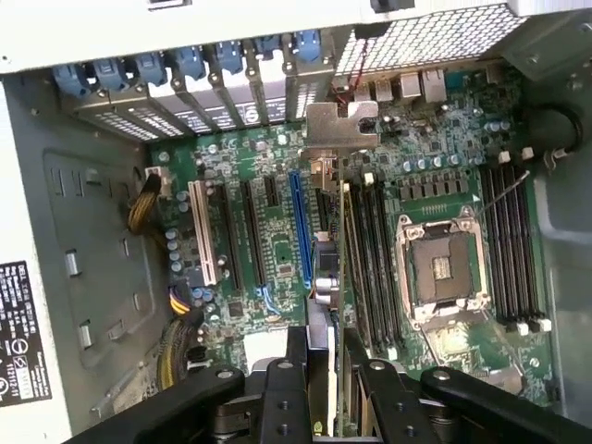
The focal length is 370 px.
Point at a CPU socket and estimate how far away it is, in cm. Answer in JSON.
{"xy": [440, 258], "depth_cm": 31.4}
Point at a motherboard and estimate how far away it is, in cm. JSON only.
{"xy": [445, 290], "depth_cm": 31.5}
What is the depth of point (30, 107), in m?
0.171
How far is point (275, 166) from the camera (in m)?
0.306
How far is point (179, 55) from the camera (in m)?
0.179
